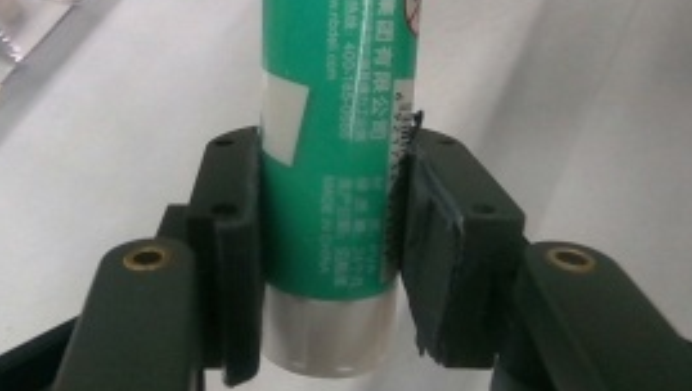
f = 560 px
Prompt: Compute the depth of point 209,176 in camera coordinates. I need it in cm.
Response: 7.7

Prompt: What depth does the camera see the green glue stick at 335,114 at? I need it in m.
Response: 0.075

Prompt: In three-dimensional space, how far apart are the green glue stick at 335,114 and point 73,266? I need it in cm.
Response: 14.5

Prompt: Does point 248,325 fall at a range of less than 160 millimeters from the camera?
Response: yes

